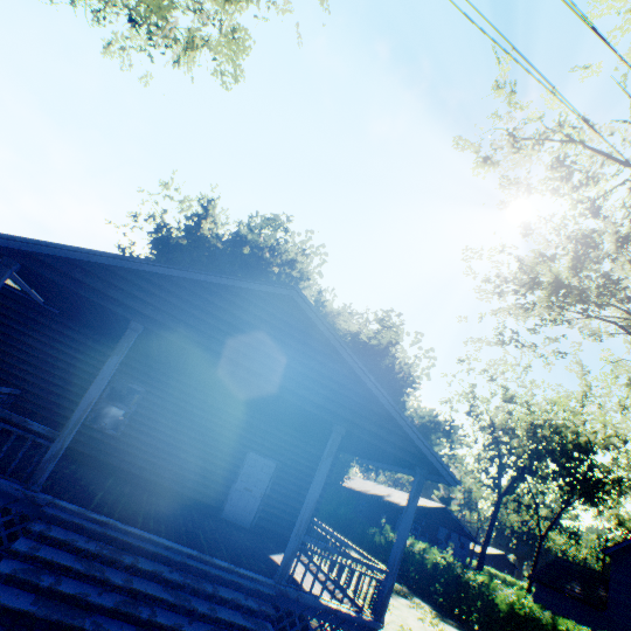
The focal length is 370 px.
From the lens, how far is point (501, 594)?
57.5ft

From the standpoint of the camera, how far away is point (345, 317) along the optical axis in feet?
139

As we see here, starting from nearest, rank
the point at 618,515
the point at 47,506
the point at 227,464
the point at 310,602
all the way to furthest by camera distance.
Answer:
the point at 47,506 < the point at 310,602 < the point at 227,464 < the point at 618,515

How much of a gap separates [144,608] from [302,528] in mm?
3217

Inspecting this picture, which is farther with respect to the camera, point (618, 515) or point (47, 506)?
point (618, 515)

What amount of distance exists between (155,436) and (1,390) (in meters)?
4.17

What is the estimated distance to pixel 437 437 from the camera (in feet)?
139

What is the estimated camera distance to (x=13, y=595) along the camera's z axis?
16.0ft

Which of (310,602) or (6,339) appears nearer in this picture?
(310,602)

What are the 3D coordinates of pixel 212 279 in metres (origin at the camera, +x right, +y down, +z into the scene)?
(-2.18, -0.72, 7.82)

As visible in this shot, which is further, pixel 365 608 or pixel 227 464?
pixel 227 464

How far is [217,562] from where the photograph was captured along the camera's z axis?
6966 mm

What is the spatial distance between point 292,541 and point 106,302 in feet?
20.5

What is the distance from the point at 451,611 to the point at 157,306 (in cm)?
2216

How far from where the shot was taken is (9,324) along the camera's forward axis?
10.9 metres

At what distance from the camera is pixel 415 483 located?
908cm

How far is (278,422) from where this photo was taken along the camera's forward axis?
43.0 feet

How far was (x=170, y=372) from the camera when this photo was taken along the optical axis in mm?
12178

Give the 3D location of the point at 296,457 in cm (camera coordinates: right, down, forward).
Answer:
(-71, 508, 1304)

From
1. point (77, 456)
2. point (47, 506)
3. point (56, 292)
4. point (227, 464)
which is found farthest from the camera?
point (227, 464)

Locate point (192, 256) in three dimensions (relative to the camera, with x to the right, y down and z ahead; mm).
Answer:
(-11983, -5583, 36257)

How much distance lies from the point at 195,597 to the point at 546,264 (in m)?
16.0

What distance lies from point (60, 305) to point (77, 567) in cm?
668
